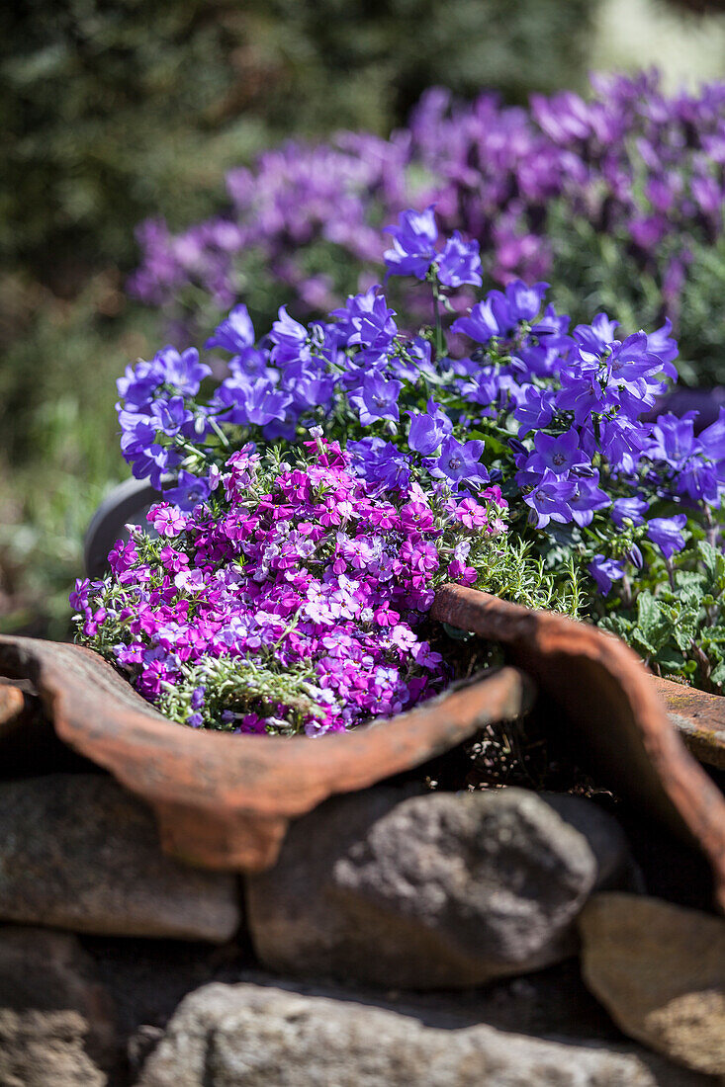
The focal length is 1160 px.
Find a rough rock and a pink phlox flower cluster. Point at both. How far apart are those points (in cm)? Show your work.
Rough rock: pixel (433, 886), depth: about 48.3 cm
Pink phlox flower cluster: pixel (290, 594), depth: about 56.2 cm
Difference across the image: about 13.5 cm
Depth difference = 56.2 - 48.3 = 7.9 cm
Distance = sqrt(difference across the image^2 + depth difference^2) = sqrt(13.5^2 + 7.9^2) = 15.6 cm
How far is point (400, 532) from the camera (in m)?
0.577
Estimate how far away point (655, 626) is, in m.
0.619
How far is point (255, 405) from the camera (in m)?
0.623
